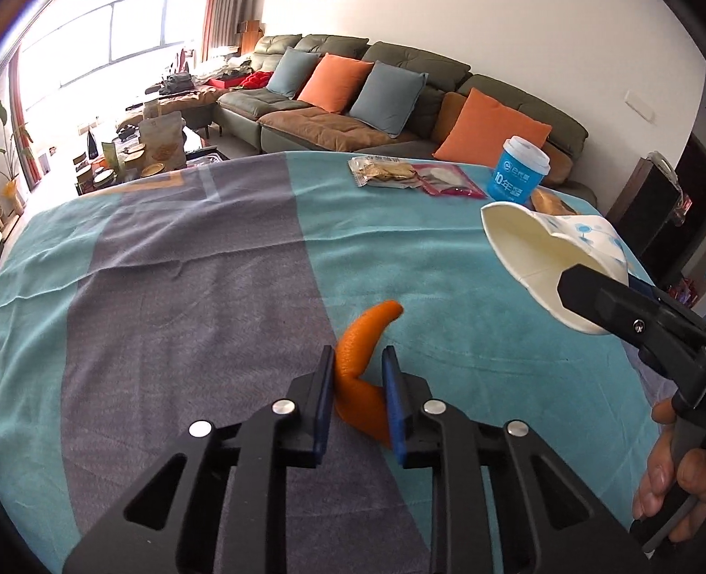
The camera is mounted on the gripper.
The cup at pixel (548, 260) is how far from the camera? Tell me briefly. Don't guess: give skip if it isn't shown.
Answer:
Somewhere near 0.099 meters.
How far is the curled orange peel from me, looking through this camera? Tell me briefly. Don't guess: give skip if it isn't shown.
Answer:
About 0.126 meters.
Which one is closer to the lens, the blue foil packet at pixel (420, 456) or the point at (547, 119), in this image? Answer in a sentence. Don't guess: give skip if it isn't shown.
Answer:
skip
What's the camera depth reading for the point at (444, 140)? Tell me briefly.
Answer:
Maybe 1.209 meters.
